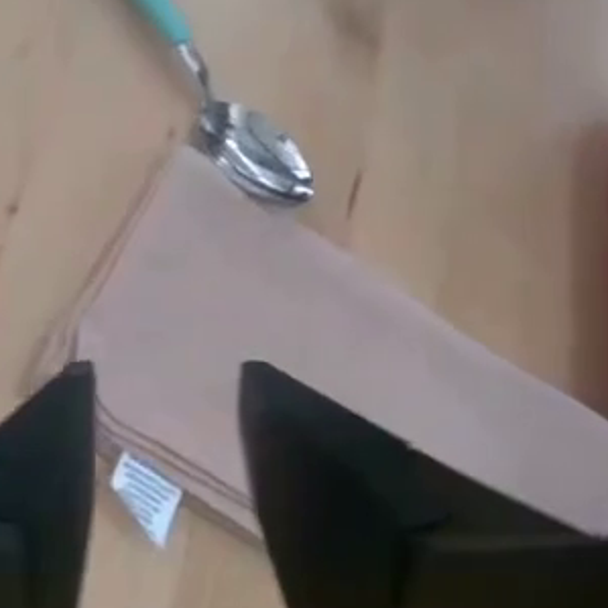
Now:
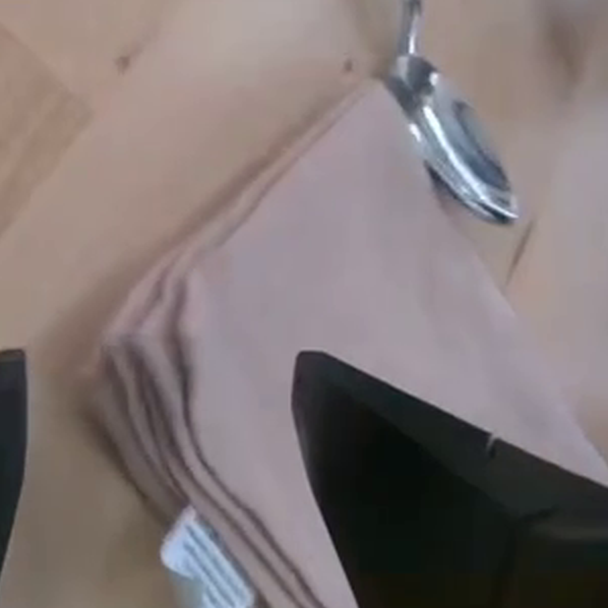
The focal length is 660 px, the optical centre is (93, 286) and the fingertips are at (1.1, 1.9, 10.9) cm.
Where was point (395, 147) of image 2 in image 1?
[210, 183]
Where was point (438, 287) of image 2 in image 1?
[278, 258]
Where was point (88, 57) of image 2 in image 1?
out of view
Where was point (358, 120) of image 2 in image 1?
[175, 178]
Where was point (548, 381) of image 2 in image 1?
[396, 292]
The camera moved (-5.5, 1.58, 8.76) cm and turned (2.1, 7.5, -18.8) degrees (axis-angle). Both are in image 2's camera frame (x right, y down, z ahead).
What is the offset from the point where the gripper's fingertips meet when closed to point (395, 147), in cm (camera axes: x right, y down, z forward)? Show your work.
In image 1: (210, 183)
Lens distortion: small
Without the rotation = (210, 183) rotated by (-2.1, -7.5, 18.8) degrees = (146, 237)
Shift in x = 146 - 395 = -249 px
Pixels from centre = 146 - 93 = 53 px
Depth = (focal length * move right - pixels from centre * move ahead) / shift = (660 * (-5.5) - 53 * 8.76) / (-249) = (-3630 - 464.28) / (-249) = -4094.28 / (-249) = 16.4 cm
Right of the camera = (x - centre x) * depth / focal length = (395 - 93) * 16.4 / 660 = 7.5 cm
Down from the camera = (y - centre y) * depth / focal length = (147 - 286) * 16.4 / 660 = -3.5 cm
From the fingertips = (right, down, depth) - fingertips = (7.5, -3.5, 16.4) - (1.1, 1.9, 10.9) = (6.4, -5.4, 5.5) cm
Is that point where the fingertips would close? no
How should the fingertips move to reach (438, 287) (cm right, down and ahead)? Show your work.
In image 1: (278, 258)
Lens distortion: small
Without the rotation = (278, 258) rotated by (-2.1, -7.5, 18.8) degrees = (184, 328)
Shift in x = 184 - 438 = -254 px
Pixels from centre = 184 - 93 = 91 px
Depth = (focal length * move right - pixels from centre * move ahead) / shift = (660 * (-5.5) - 91 * 8.76) / (-254) = (-3630 - 797.16) / (-254) = -4427.16 / (-254) = 17.4 cm
Right of the camera = (x - centre x) * depth / focal length = (438 - 93) * 17.4 / 660 = 9.1 cm
Down from the camera = (y - centre y) * depth / focal length = (287 - 286) * 17.4 / 660 = 0.0 cm
From the fingertips = (right, down, depth) - fingertips = (9.1, 0.0, 17.4) - (1.1, 1.9, 10.9) = (8.0, -1.9, 6.5) cm
Is that point where the fingertips would close? no
